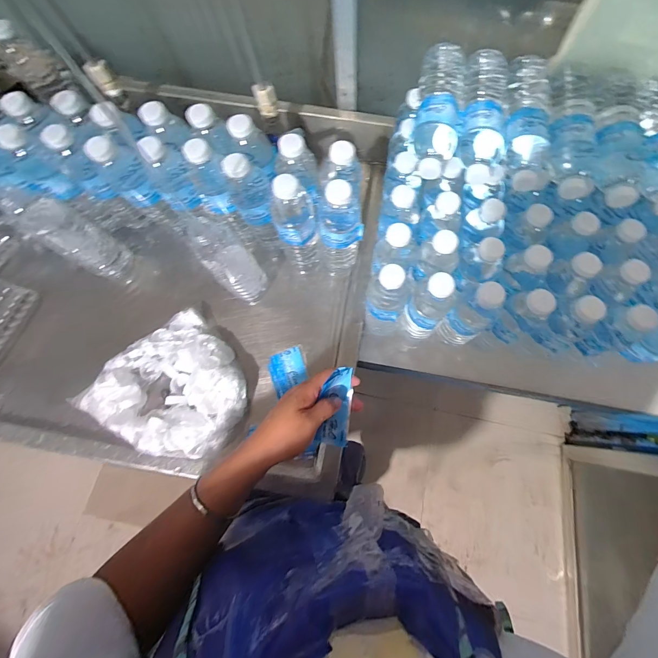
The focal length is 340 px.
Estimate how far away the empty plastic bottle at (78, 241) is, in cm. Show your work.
Edge pixels: (24, 209), (137, 280)
True span ~ 21.4 cm
Span in the image = sqrt((137 - 24)**2 + (280 - 209)**2) = 133 px
Distance from the camera = focal length * true span / span in the image = 340 * 21.4 / 133 = 54.7 cm
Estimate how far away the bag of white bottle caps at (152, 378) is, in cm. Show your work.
Edge pixels: (212, 326), (108, 431)
True span ~ 22.6 cm
Span in the image = sqrt((212 - 108)**2 + (431 - 326)**2) = 148 px
Distance from the camera = focal length * true span / span in the image = 340 * 22.6 / 148 = 51.9 cm
